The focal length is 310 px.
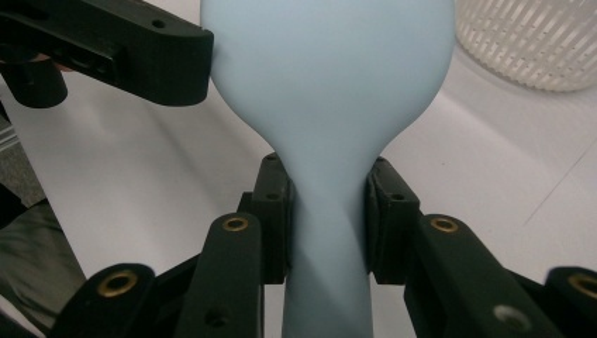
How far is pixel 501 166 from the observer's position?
0.197m

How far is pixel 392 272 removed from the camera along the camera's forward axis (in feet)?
0.270

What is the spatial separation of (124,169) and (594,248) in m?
0.288

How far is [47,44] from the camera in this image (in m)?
0.073

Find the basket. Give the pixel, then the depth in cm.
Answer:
(528, 42), 20.2 cm

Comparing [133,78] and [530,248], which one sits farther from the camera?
[530,248]

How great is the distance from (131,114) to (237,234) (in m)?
0.199

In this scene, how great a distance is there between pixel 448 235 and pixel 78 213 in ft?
0.693

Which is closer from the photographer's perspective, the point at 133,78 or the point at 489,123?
the point at 133,78

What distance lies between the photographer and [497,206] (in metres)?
0.184

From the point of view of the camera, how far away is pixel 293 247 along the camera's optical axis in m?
0.091

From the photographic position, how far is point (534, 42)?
7.87 inches

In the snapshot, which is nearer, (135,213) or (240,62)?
(240,62)

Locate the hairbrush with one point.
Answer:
[331, 106]

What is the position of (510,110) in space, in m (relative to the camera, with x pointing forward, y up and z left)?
(0.219, 0.043, -0.154)

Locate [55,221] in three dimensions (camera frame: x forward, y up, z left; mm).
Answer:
(296, -51, 236)

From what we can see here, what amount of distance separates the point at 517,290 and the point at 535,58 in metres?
0.219

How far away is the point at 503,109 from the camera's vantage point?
220 mm

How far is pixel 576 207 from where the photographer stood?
18.2 cm
